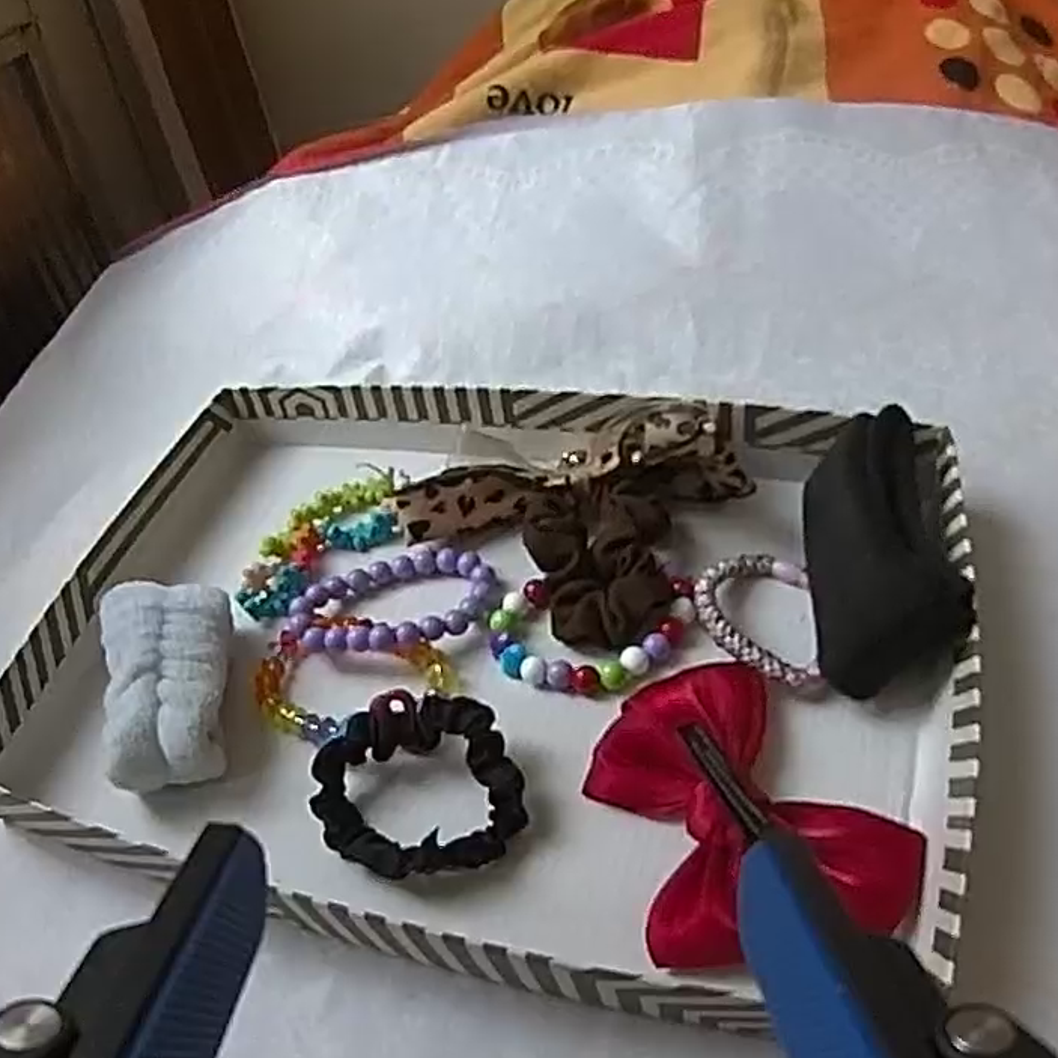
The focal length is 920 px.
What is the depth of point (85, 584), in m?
0.355
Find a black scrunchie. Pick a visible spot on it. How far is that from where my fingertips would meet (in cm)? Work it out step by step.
Where the fingertips would meet: at (502, 861), depth ≈ 12.9 cm
Black scrunchie: at (398, 723), depth ≈ 29.5 cm
Ahead = object depth - fingertip depth = 29.5 - 12.9 = 16.6 cm
Right of the fingertips ≈ -3.2 cm
Down from the fingertips ≈ 0.1 cm
Total distance = √(ahead² + right² + down²) = √(16.6² + (-3.2)² + 0.1²) = 16.9 cm
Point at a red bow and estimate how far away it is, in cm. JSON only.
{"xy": [640, 771], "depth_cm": 27.7}
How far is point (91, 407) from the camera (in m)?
0.509
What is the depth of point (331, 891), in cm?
27.7
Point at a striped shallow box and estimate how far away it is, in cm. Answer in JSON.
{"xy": [781, 431], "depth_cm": 34.7}
